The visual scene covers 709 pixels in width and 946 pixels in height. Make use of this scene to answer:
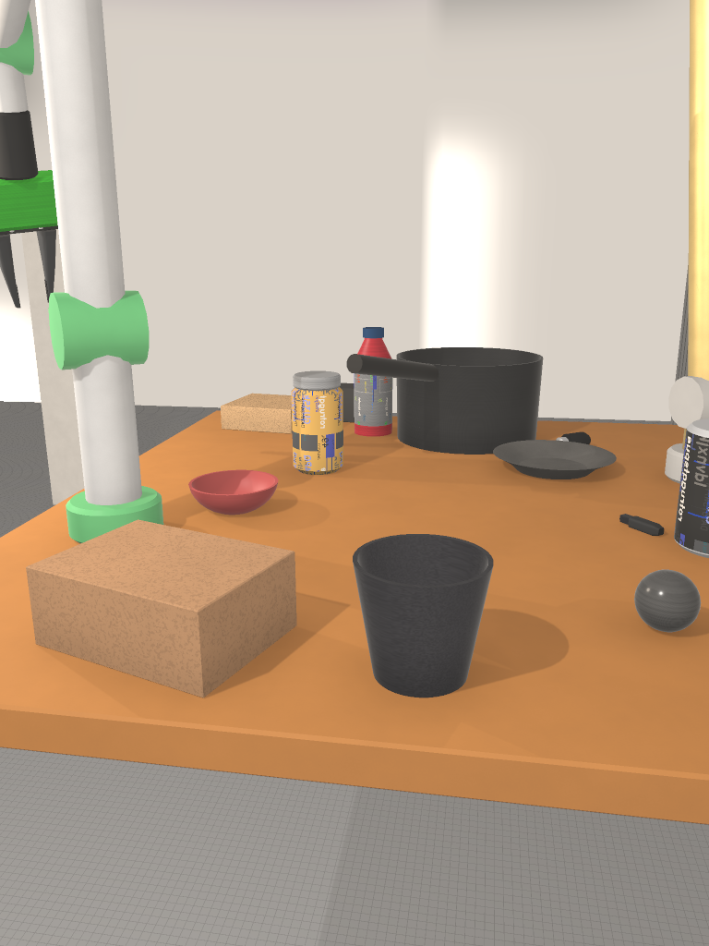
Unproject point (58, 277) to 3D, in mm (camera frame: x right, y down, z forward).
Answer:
(-1218, -804, 3205)

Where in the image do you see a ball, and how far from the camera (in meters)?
(667, 600), 0.521 meters

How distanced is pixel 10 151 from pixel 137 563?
0.606m

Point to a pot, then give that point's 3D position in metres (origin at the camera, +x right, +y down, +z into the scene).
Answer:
[461, 396], at (0.136, -0.097, 0.992)

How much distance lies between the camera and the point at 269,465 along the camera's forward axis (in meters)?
0.966

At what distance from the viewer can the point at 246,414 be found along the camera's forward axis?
1.142 metres

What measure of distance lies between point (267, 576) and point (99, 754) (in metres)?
0.144

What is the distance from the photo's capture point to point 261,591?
505mm

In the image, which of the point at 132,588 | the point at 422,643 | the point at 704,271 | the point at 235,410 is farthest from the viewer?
the point at 235,410

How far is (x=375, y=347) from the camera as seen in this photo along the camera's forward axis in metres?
1.086

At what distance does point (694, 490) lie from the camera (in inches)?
26.20

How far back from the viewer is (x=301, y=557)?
2.217 ft

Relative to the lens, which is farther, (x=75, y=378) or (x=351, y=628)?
(x=75, y=378)

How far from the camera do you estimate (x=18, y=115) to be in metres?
0.865

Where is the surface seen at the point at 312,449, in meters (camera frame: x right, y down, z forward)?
(-0.049, -0.027, 0.909)

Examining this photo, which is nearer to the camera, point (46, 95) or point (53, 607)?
point (53, 607)

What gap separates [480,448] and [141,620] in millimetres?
624

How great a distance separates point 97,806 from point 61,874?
180mm

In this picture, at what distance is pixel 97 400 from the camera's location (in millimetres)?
678
